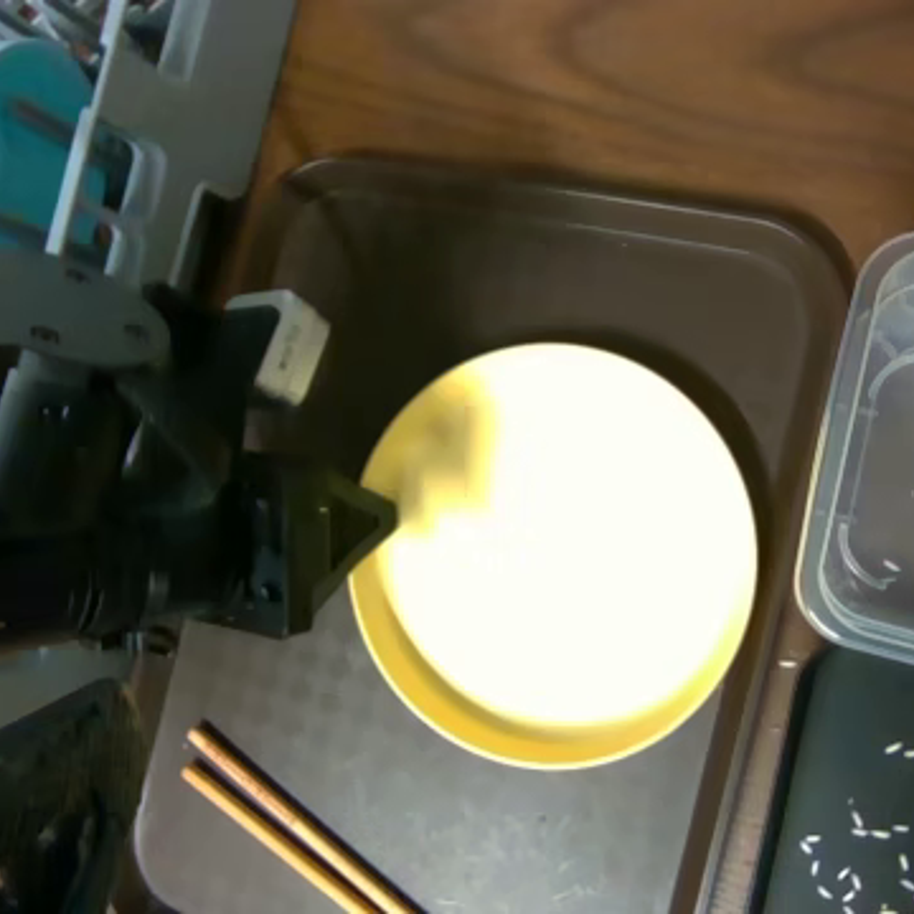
Q1. From where the fingers are now, what move reaches the chopstick at (250, 783)? Give all three directions. Round it.
A1. Left 0.15 m, down 0.25 m, forward 0.23 m.

Q2. am i left of the brown tray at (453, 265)
A2. No.

Q3. How far ahead of the fingertips is the brown tray, measured along the gripper's pointing direction? Round it.
A3. 0.34 m.

